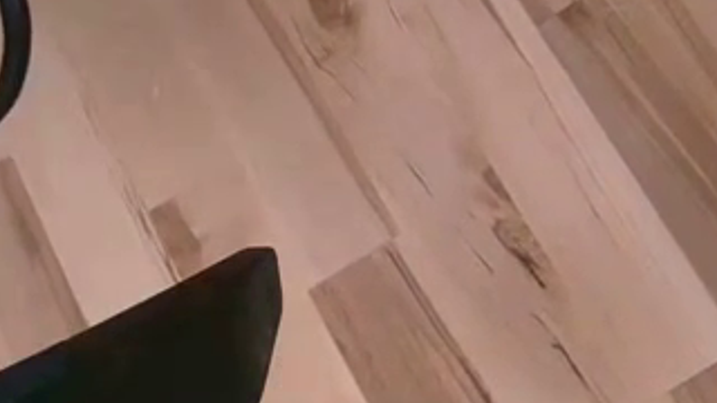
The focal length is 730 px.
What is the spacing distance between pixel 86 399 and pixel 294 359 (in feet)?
0.760

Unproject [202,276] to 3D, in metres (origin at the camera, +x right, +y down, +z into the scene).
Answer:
(-0.019, 0.010, 0.099)

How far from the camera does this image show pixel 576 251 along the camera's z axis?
0.879 ft

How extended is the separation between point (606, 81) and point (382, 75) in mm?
90

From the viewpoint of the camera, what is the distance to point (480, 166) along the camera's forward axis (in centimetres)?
28.2

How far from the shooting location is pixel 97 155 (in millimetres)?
330

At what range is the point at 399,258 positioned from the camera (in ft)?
0.944

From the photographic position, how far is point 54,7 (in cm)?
34.3

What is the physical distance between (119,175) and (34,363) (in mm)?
260

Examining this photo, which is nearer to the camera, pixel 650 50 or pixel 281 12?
pixel 650 50

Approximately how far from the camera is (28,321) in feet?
1.088

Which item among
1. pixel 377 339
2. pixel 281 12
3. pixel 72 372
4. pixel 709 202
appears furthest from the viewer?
pixel 281 12

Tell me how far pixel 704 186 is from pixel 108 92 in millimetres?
250

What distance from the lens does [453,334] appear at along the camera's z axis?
0.279 metres

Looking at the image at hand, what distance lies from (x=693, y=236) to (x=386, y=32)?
0.478ft

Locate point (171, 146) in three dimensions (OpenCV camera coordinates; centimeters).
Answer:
(-7.7, -2.4, 32.0)

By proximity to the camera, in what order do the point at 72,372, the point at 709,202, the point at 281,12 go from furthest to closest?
the point at 281,12
the point at 709,202
the point at 72,372

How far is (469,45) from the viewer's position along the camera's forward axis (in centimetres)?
28.7

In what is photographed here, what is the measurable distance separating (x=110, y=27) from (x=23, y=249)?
0.102m

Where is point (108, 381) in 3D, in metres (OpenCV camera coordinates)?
(-0.022, 0.016, 0.072)

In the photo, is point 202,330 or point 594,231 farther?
point 594,231

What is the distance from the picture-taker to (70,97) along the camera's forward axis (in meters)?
0.337

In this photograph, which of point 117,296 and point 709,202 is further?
point 117,296
